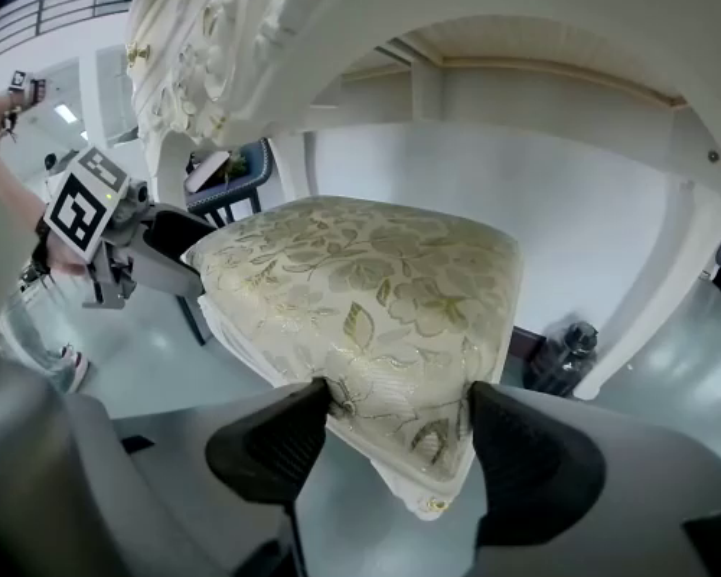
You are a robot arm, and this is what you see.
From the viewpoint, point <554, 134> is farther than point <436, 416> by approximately 14.7 centimeters.
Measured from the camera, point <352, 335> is 9.5 centimeters away.
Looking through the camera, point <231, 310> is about 12.6 centimeters away.
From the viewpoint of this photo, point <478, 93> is 25.8 centimeters away.
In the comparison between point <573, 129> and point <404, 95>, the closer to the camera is point <573, 129>.
